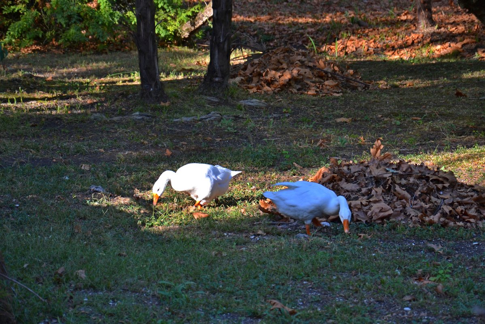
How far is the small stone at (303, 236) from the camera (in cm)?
886.7
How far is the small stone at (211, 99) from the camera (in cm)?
1904.7
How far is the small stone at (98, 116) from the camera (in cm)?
1631.2
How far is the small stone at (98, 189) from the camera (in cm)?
1088.3
